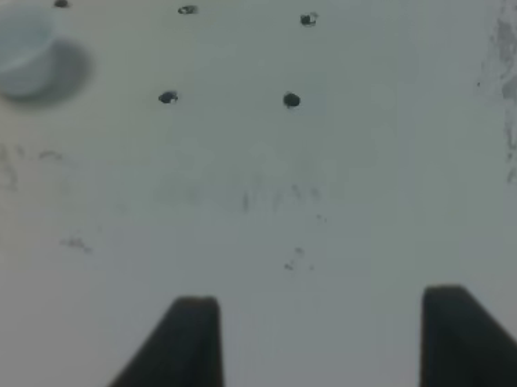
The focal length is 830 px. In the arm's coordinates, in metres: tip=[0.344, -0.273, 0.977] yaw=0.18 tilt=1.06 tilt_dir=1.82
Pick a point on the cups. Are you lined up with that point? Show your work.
Cups: at (15, 47)
Going straight down, the gripper lands: below the image
Offset right in the image: about -0.185 m
Offset up in the image: about 0.284 m
Image right, in the arm's axes = (cos(yaw), sin(yaw)) = (cos(0.18), sin(0.18)) = (0.984, 0.179)
Image up, in the arm's axes = (-sin(yaw), cos(yaw)) = (-0.179, 0.984)
Move = offset right * image right + offset up * image up = -0.185 * (0.984, 0.179) + 0.284 * (-0.179, 0.984) = (-0.233, 0.246) m
Goal = tip + move = (0.344, -0.273) + (-0.233, 0.246) = (0.111, -0.027) m
Length of the move = sqrt((-0.233)^2 + 0.246^2) = 0.339 m
Lined up (within 0.02 m)? 0.339 >= 0.02, so no
